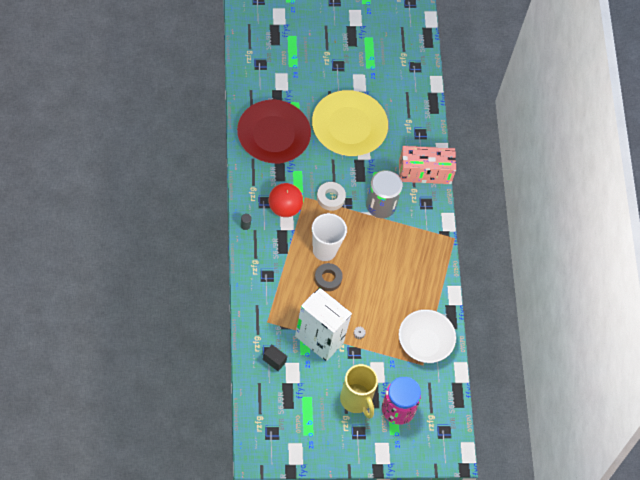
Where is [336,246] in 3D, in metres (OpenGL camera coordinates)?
(0.038, -0.015, -3.923)

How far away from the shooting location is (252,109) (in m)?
4.152

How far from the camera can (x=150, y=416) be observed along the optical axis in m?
4.421

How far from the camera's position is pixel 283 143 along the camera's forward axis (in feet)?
13.548

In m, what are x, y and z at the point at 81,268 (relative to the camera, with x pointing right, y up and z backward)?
(-0.642, -0.077, -4.593)

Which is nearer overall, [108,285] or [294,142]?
[294,142]

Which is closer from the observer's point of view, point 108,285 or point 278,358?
point 278,358

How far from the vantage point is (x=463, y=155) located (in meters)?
4.870

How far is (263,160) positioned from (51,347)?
0.838m

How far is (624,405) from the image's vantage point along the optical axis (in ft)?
11.893

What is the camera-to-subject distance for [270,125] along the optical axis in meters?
4.149

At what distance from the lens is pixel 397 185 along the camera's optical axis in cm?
398.4

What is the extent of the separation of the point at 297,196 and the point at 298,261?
5.99 inches

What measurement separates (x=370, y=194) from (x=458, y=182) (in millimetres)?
868

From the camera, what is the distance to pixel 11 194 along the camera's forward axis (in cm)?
467.4

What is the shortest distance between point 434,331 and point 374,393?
0.211 metres

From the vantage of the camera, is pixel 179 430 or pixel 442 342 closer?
pixel 442 342
